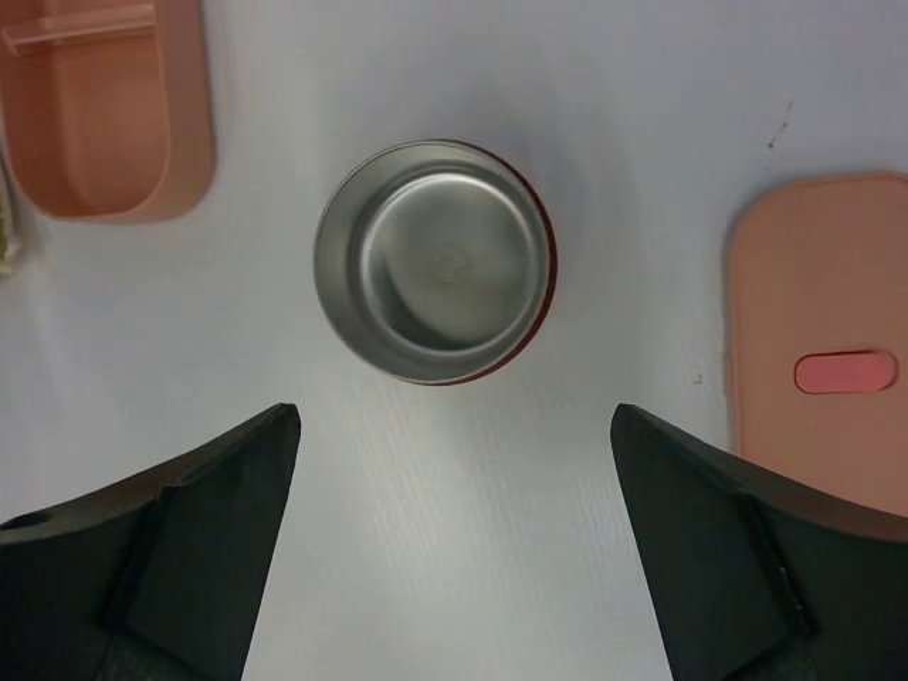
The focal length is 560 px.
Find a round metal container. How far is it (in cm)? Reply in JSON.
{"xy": [436, 266], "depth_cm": 29.9}
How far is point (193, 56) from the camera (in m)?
0.299
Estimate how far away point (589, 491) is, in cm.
30.6
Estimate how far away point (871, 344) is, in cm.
26.6
